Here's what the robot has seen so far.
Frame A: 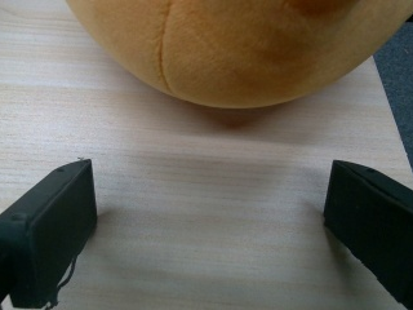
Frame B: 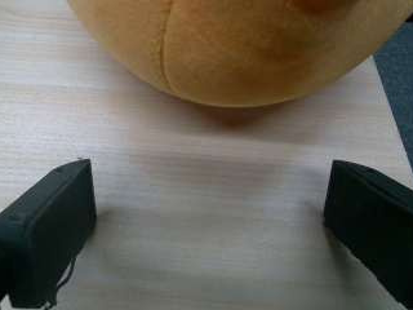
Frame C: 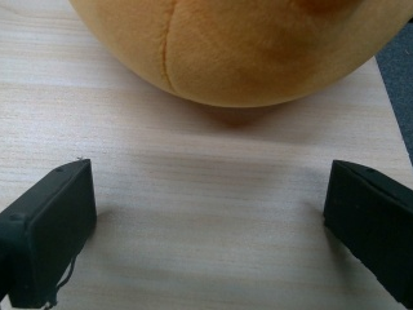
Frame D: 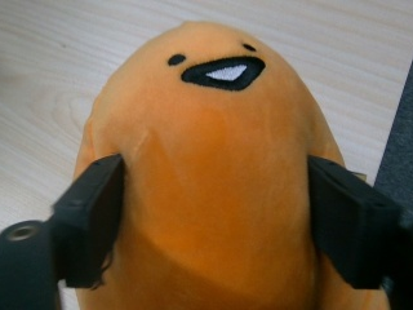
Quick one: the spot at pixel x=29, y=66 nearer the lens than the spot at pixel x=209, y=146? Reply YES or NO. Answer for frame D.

NO

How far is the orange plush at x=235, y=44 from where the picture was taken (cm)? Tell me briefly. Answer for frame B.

6.8 cm.

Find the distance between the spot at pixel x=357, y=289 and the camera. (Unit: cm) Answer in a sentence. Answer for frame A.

The spot at pixel x=357, y=289 sits about 9.7 cm away.

